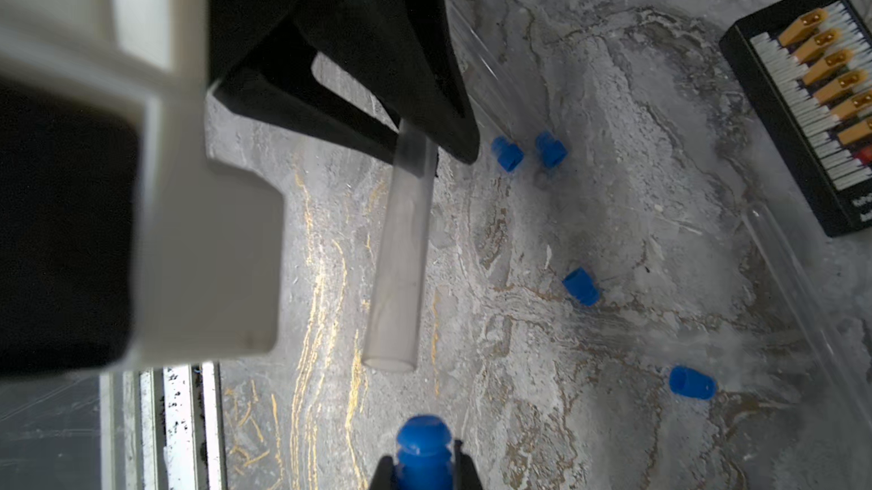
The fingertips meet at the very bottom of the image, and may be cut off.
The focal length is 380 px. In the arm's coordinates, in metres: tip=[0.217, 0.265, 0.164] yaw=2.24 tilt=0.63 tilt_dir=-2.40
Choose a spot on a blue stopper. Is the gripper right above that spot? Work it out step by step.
Blue stopper: at (425, 487)
Where the gripper would land: (438, 482)
Offset right in the picture ~ -0.003 m
Offset up in the picture ~ 0.003 m
Picture right, in the arm's axes = (cos(yaw), sin(yaw)) = (cos(2.24), sin(2.24)) = (-0.620, 0.784)
Picture up, in the arm's axes = (-sin(yaw), cos(yaw)) = (-0.784, -0.620)
Move = offset right * picture right + offset up * picture up = -0.003 * (-0.620, 0.784) + 0.003 * (-0.784, -0.620) = (0.000, -0.004) m
Target = tip + move = (0.217, 0.265) + (0.000, -0.004) = (0.217, 0.261) m
Length of the move = sqrt(0.000**2 + (-0.004)**2) = 0.004 m
Lined up (within 0.02 m)? 0.004 < 0.02, so yes
